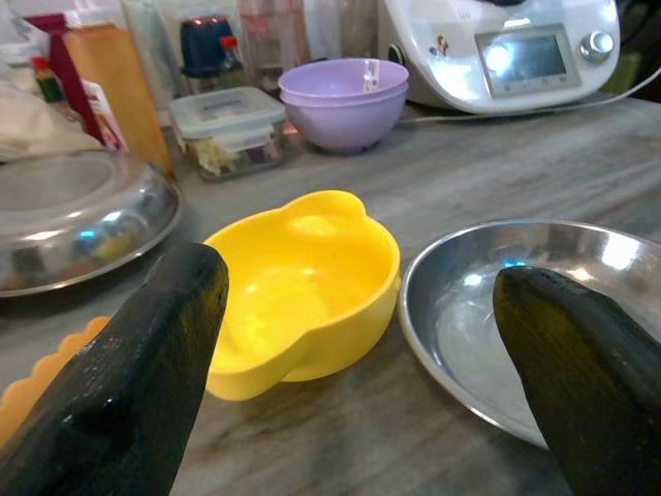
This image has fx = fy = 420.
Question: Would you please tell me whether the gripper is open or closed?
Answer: It is open.

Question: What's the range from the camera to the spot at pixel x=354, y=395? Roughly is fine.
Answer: 8 in

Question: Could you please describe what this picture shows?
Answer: A gripper with two black fingers is over a grey streaked countertop holding a yellow bowl, a shiny metal bowl, stacked purple bowls, a clear lidded container, some bottles and a white appliance with a screen and a knob.

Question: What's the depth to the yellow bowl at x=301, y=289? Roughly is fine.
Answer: 10 in

